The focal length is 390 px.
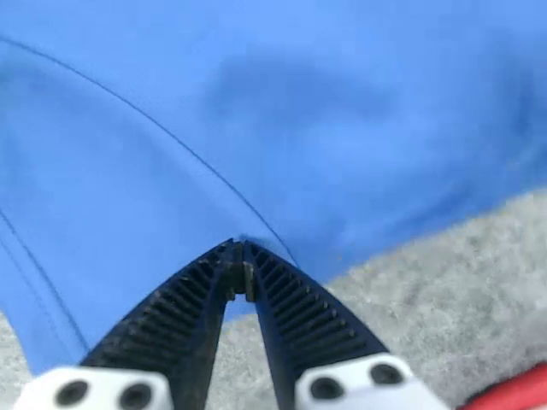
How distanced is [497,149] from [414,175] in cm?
2.9

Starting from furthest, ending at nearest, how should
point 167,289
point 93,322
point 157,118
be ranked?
point 93,322
point 157,118
point 167,289

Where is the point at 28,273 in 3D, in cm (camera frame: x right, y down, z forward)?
(-8.8, 2.7, 14.2)

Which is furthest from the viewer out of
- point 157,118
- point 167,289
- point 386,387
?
point 157,118

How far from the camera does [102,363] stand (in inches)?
3.19

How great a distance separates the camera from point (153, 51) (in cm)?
11.6

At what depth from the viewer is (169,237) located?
0.14m

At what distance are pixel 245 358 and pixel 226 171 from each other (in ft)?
0.28

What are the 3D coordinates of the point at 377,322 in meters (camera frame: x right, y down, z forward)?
(0.044, 0.050, 0.159)

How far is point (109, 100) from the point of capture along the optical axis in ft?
0.40

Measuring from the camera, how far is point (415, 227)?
0.14 m

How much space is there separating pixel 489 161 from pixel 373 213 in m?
0.04

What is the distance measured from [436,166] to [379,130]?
0.02m

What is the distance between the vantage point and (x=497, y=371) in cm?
17.3

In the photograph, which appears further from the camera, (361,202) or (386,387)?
(361,202)

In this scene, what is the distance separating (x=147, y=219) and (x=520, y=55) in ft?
0.43

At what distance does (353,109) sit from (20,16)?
103mm

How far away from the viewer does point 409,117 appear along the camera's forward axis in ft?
0.41

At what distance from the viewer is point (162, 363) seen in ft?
0.27

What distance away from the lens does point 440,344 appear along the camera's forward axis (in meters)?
0.17

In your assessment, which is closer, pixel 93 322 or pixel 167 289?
pixel 167 289

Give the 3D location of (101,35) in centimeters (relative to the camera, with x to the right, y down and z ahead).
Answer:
(-4.9, -4.8, 11.3)

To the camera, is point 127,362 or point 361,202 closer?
point 127,362
